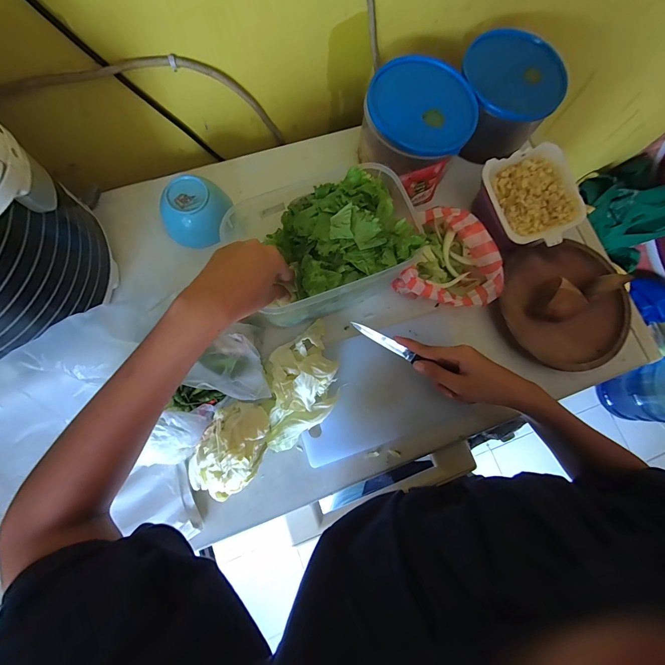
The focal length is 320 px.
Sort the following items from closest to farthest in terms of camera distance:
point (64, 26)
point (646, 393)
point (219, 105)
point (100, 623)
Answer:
point (100, 623)
point (64, 26)
point (219, 105)
point (646, 393)

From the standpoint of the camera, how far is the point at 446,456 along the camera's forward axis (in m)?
0.451

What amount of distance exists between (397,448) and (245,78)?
0.552 m

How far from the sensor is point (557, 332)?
45.4 cm

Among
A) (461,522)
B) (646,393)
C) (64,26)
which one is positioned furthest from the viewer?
(646,393)

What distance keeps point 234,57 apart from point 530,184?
43.5 centimetres

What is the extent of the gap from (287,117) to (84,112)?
284 mm

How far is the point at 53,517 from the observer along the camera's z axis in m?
0.221

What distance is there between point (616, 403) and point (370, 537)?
1.685 meters

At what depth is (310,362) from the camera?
39.7 centimetres

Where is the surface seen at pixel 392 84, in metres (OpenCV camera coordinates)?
(0.079, -0.324, 0.419)

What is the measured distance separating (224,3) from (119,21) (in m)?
0.117

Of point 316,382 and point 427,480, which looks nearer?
point 316,382

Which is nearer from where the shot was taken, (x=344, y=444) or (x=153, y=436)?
(x=153, y=436)

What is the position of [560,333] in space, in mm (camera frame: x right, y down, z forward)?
(322, 1, 454)

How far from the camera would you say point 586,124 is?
106.8 centimetres

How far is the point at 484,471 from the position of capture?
1.392 meters

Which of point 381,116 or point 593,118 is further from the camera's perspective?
point 593,118

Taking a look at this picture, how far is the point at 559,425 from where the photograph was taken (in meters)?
0.360

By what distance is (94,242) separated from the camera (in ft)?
1.271

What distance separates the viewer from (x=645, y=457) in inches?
56.00

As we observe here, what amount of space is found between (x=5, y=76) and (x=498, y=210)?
610 millimetres

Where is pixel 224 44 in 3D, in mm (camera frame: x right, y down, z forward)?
(-136, -362, 404)
